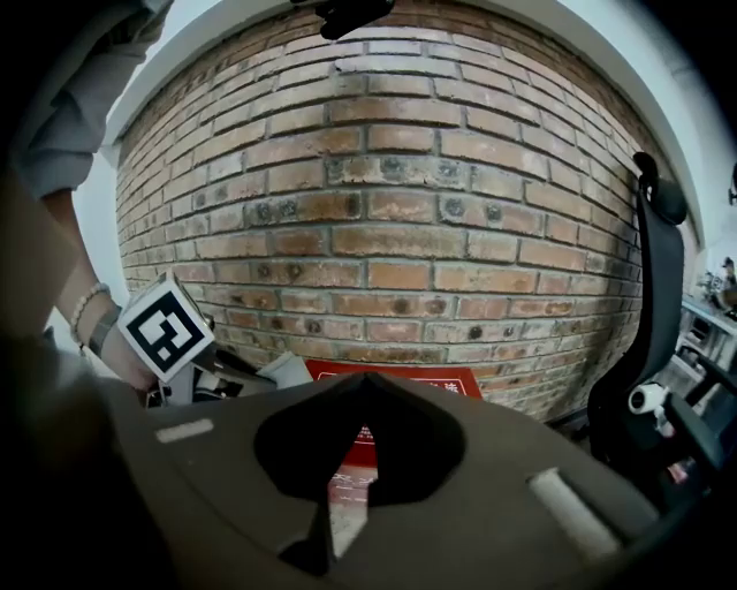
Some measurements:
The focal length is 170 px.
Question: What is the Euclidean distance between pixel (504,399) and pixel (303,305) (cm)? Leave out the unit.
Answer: 63.9

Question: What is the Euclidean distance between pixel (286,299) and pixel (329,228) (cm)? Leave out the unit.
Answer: 17.5

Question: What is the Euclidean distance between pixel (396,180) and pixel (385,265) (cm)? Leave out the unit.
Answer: 14.9

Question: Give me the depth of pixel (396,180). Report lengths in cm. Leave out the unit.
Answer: 26.2

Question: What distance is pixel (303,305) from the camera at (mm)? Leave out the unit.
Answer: 350

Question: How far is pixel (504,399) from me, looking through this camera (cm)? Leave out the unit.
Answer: 40.7

